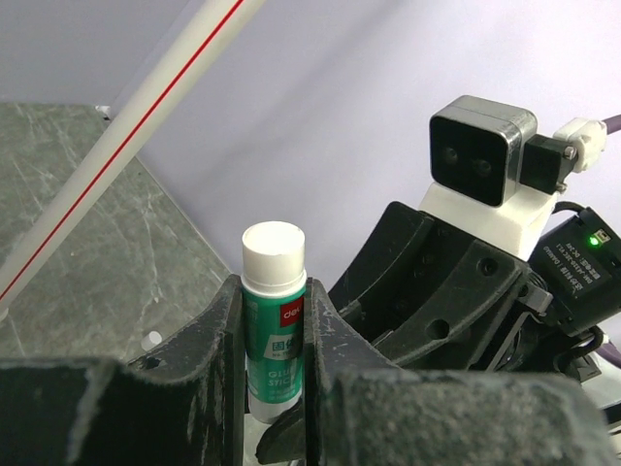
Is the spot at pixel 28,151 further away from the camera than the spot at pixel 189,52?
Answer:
Yes
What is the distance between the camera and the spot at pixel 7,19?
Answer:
530 mm
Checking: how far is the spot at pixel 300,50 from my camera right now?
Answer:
728 mm
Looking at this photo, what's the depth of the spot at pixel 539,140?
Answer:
182 mm
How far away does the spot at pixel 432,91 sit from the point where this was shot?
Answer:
690 mm
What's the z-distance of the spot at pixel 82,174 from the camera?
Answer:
298 mm
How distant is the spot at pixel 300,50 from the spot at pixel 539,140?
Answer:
623 mm
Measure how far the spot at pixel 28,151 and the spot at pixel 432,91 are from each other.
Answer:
635 mm
